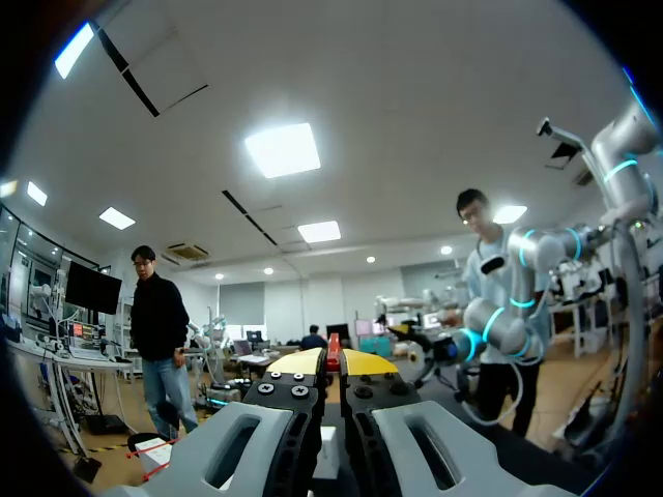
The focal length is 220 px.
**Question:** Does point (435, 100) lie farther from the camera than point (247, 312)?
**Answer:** No.

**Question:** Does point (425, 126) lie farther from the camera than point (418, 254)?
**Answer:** No.

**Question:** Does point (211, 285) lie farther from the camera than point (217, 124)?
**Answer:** Yes.

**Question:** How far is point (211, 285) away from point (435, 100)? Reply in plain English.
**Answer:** They're about 6.20 m apart.

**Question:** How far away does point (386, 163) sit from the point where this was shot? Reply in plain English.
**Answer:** That's 2.16 m.

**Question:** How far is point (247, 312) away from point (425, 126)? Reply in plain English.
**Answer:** My estimate is 5.19 m.

